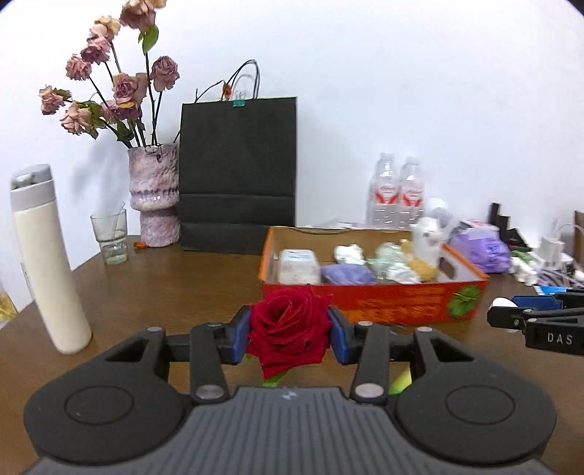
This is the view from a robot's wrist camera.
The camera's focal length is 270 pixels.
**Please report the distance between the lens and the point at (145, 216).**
The point at (145, 216) sits about 22.1 in away.

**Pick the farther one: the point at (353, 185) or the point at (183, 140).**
I think the point at (353, 185).

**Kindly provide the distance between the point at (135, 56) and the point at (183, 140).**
Looks like 13.9 in.

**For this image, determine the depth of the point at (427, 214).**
Estimated at 23.0 in.

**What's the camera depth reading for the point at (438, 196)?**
About 24.6 in.

